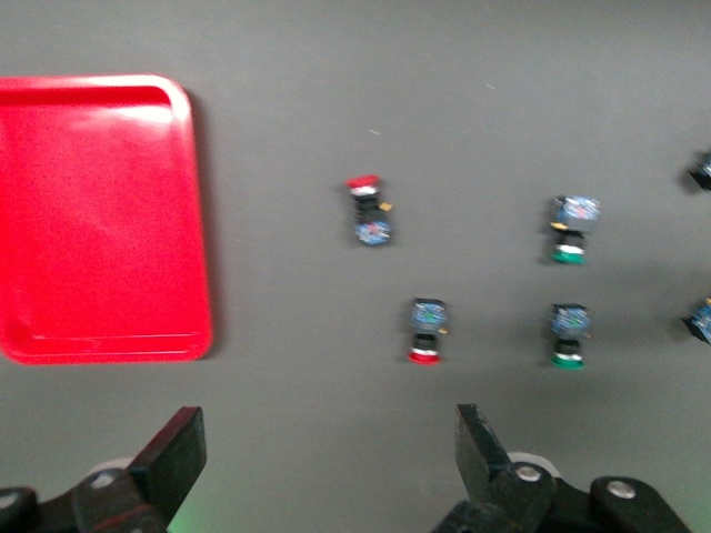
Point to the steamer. I can't spot any steamer.
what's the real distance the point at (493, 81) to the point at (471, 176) approx. 10.9 cm
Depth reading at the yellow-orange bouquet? I can't answer that: there isn't a yellow-orange bouquet in the photo.
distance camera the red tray approx. 52.6 cm
